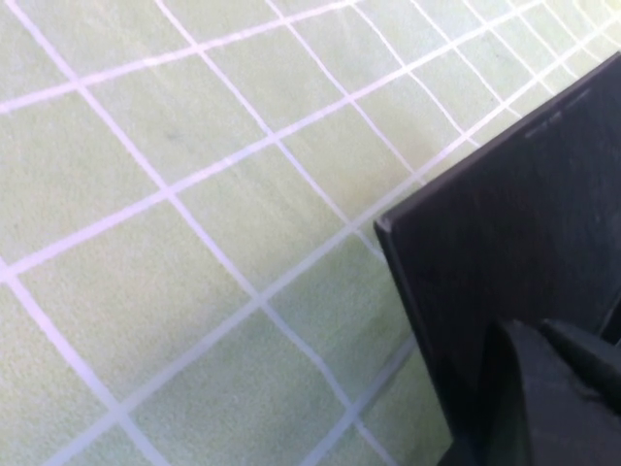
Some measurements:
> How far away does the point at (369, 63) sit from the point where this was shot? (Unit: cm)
About 24.9 centimetres.
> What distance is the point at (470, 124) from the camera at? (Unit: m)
About 0.266 metres.
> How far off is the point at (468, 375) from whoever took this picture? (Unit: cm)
About 11.0 centimetres.
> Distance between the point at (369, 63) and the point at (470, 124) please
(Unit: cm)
About 5.5 centimetres.
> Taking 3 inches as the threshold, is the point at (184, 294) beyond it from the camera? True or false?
True.
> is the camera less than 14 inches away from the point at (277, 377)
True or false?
True.
